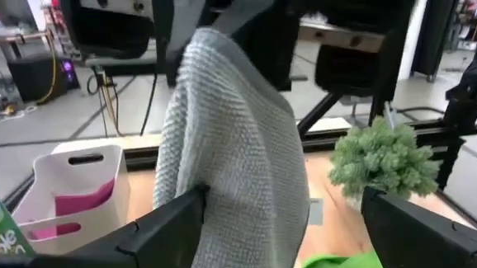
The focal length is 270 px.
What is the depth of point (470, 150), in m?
2.247
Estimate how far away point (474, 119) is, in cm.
65.1
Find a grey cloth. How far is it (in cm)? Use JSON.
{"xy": [231, 148], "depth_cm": 9.7}
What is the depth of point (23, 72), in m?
3.183
